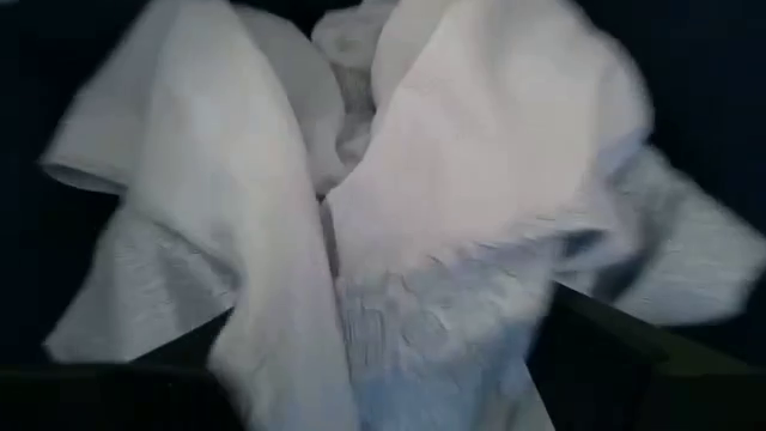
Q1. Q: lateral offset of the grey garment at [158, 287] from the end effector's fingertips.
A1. Left: 84 millimetres

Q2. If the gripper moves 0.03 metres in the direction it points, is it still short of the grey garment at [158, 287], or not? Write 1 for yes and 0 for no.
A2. 0

